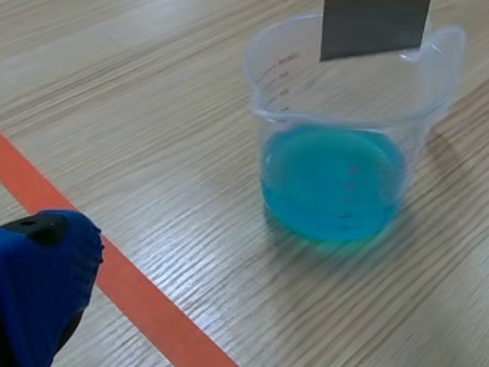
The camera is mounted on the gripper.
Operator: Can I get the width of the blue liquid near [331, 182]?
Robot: Maybe 68 millimeters.
